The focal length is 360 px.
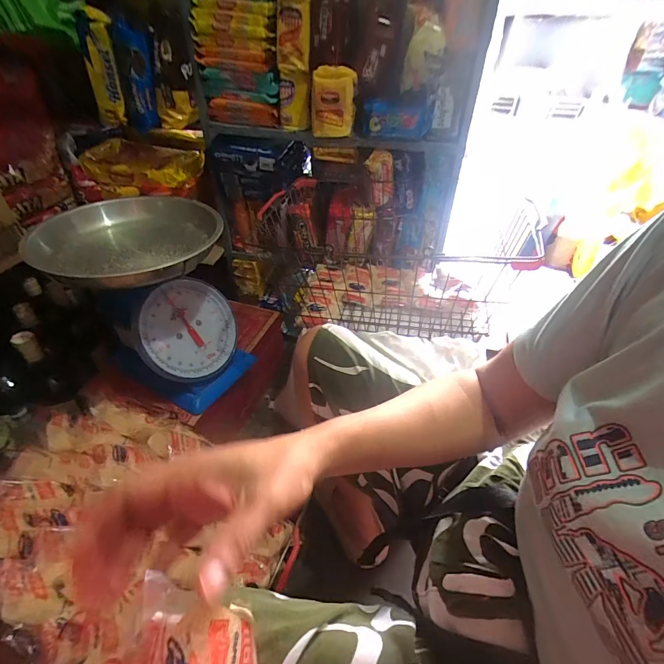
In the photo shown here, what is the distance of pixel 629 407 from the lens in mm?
194

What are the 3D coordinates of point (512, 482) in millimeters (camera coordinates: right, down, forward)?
(176, 146, 353)

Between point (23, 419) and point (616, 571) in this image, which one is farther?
point (23, 419)

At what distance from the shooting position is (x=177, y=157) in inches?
35.19

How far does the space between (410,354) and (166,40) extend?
712 mm

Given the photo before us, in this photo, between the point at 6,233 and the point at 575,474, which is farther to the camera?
the point at 6,233

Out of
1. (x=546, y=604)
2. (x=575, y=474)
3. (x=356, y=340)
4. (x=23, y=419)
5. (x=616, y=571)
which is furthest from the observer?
(x=23, y=419)

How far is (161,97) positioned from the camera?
0.709 meters

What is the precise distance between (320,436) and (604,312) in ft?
0.659

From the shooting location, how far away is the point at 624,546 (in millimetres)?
171

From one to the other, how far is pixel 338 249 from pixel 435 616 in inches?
31.18

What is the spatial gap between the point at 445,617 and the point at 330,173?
99.0cm

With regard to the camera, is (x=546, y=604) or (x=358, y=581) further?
(x=358, y=581)

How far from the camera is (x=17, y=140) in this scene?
2.221 feet

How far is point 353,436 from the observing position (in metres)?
0.263

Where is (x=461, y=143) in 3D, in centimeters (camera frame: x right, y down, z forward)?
(26.7, -38.9, 74.7)

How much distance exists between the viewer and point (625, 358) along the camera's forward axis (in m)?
0.201

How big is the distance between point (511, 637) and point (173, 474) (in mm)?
267

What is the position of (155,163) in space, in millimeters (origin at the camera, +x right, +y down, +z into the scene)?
(-433, -412, 889)

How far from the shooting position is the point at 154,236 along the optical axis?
0.760 metres

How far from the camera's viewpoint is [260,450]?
227mm

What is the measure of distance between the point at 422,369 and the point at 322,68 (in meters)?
0.576

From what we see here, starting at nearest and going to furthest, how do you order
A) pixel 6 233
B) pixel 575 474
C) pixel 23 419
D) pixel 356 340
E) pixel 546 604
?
pixel 575 474, pixel 546 604, pixel 356 340, pixel 6 233, pixel 23 419
